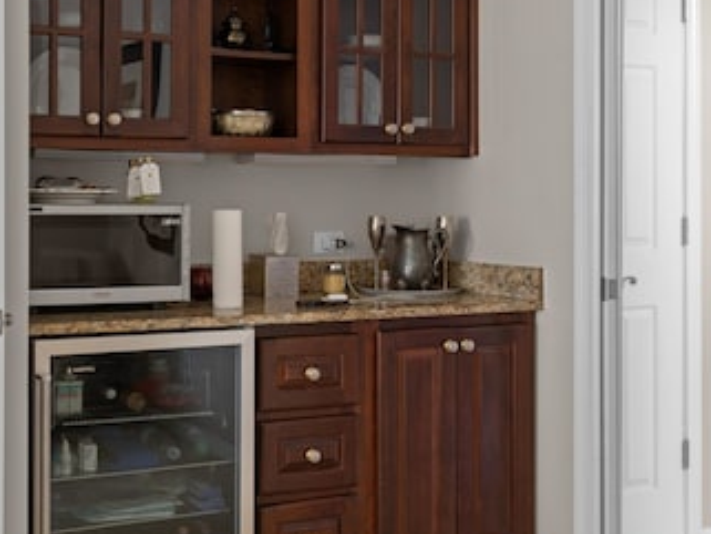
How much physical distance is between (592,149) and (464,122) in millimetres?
562

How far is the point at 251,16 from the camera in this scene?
4021mm

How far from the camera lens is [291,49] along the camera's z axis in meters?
3.89

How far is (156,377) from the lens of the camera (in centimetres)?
334

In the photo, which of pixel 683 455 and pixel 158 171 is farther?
pixel 683 455

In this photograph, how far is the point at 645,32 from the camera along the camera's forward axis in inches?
164

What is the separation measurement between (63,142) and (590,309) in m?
1.74

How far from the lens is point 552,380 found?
13.0 feet

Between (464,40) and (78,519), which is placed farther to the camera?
(464,40)

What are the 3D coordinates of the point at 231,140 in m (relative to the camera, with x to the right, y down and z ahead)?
(-0.40, -0.41, 3.72)

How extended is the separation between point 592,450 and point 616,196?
2.69ft

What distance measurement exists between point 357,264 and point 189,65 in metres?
1.11

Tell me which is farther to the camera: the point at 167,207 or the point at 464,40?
the point at 464,40

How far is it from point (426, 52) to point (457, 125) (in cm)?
29

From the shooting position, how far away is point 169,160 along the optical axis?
3.96 meters

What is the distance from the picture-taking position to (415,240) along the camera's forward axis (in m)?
4.20

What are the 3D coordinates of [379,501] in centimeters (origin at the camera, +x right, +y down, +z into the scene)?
(7, 73, 371)

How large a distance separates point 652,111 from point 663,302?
68 cm

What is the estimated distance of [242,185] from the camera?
13.6 ft

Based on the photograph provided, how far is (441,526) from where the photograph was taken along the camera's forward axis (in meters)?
3.84

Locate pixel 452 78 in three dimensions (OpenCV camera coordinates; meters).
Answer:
(0.35, -0.67, 4.16)
